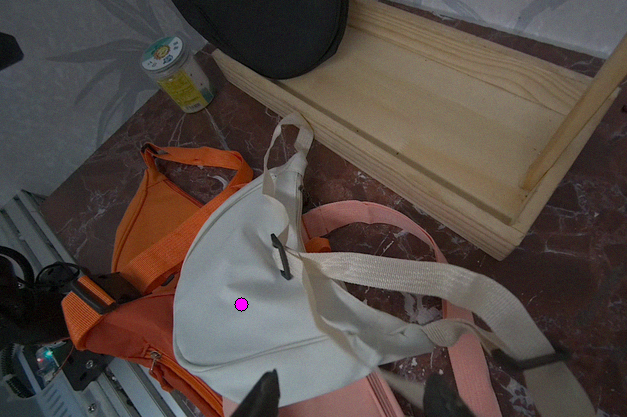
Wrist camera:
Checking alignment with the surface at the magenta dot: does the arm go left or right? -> Going by the photo, left.
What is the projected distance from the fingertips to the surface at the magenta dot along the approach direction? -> Roughly 11.9 cm ahead of the tips.
